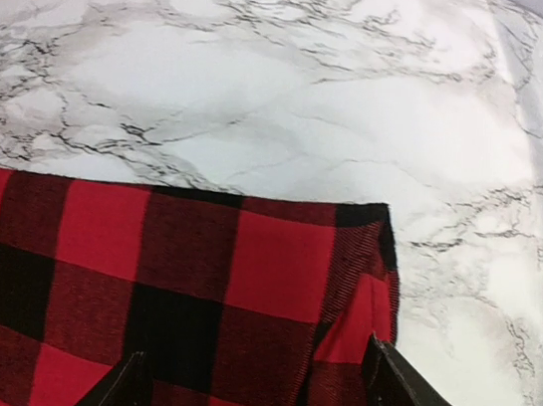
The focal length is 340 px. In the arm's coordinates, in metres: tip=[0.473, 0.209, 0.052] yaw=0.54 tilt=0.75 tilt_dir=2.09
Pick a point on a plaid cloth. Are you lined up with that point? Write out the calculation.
Plaid cloth: at (255, 300)
Where the gripper would land, going straight down: (247, 354)
Error right in the picture ~ 0.004 m
Error up in the picture ~ 0.022 m
Picture right, in the arm's axes = (cos(yaw), sin(yaw)) = (cos(0.54), sin(0.54)) = (0.858, 0.514)
Picture up, in the arm's axes = (-sin(yaw), cos(yaw)) = (-0.514, 0.858)
Move = error right * picture right + error up * picture up = 0.004 * (0.858, 0.514) + 0.022 * (-0.514, 0.858) = (-0.008, 0.021) m
Goal = tip + move = (0.473, 0.209) + (-0.008, 0.021) = (0.465, 0.230) m
Distance to move = sqrt((-0.008)**2 + 0.021**2) = 0.022 m
Lined up (within 0.02 m)? 0.022 >= 0.02, so no
